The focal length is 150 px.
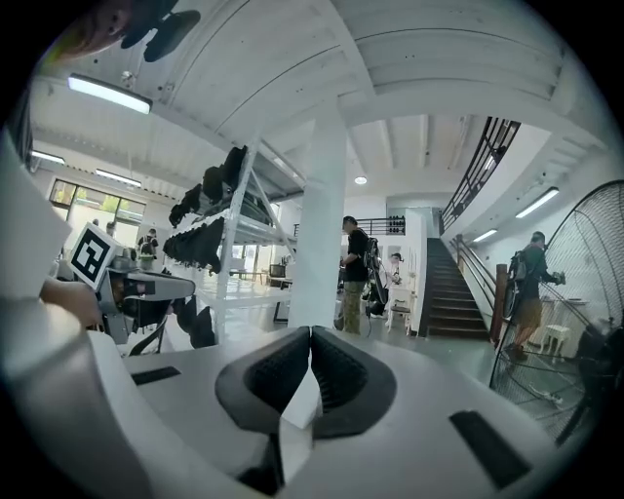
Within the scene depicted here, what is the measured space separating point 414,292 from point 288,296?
2568mm

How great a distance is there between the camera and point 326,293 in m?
0.878

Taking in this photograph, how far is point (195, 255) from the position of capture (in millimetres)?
616

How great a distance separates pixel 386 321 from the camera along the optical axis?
293.7 centimetres

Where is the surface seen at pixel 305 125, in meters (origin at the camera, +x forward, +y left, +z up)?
(1.204, 0.079, 1.249)

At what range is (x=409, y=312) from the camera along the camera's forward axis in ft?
7.034

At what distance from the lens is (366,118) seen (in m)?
1.018

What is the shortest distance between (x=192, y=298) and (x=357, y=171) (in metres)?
7.623

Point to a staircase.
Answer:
[448,287]

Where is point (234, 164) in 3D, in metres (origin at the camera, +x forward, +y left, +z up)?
(0.576, 0.368, 0.399)

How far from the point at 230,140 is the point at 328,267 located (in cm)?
214.9

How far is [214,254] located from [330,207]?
0.666m

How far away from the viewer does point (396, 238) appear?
236.06 inches

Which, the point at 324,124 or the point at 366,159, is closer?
the point at 324,124

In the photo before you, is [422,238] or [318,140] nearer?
[318,140]

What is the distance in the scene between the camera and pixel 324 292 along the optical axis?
859mm

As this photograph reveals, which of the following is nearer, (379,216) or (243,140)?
(243,140)

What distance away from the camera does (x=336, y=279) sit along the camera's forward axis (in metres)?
1.012
